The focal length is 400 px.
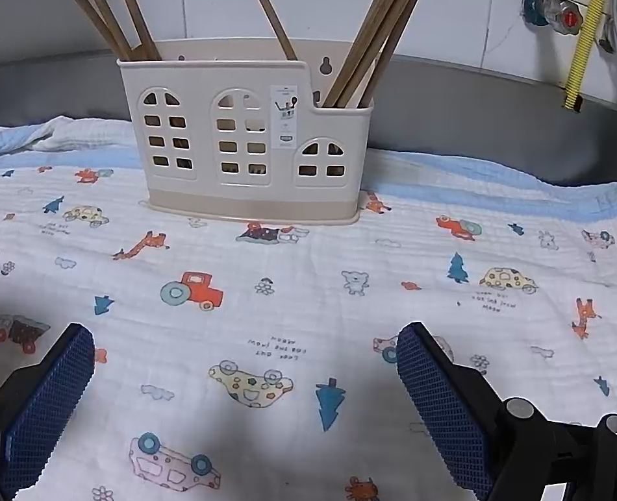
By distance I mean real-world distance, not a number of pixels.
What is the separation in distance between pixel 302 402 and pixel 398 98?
315 mm

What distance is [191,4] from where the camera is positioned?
35.2cm

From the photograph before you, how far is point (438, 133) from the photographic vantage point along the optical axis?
0.416 m

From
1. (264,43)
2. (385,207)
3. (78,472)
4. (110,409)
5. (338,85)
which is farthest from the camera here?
(385,207)

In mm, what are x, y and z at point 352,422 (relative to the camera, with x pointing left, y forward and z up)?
(-29, 218, -100)

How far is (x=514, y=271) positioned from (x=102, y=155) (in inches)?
17.28

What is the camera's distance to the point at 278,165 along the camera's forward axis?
30.5 centimetres

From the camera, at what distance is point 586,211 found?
0.381 m

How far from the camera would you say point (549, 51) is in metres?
0.358

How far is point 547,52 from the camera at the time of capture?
14.12 inches

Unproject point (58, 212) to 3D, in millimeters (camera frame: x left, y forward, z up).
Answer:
(238, 329, 34)

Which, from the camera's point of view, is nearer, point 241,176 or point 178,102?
point 178,102

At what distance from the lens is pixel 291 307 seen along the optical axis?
27.6 cm

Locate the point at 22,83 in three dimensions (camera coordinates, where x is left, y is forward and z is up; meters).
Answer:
(0.360, 0.381, 0.212)

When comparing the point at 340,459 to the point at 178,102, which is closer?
the point at 340,459

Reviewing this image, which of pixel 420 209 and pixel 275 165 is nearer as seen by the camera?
pixel 275 165

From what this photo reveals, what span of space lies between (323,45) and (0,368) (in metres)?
0.349

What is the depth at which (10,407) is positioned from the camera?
0.060 meters

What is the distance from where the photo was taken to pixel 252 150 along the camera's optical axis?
0.296 metres

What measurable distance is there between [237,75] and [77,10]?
0.936ft

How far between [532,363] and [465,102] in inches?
10.83

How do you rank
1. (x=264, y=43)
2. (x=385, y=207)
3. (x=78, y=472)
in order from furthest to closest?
(x=385, y=207)
(x=264, y=43)
(x=78, y=472)

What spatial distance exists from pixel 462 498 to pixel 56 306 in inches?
11.84
